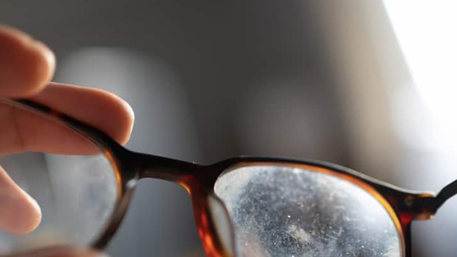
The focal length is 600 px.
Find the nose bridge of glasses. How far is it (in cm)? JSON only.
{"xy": [166, 169], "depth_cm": 13.5}
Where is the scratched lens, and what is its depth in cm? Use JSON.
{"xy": [313, 239], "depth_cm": 14.0}
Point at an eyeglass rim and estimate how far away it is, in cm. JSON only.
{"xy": [200, 207], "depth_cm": 13.6}
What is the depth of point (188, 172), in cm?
13.7
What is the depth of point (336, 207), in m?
0.142
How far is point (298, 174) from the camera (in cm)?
14.4
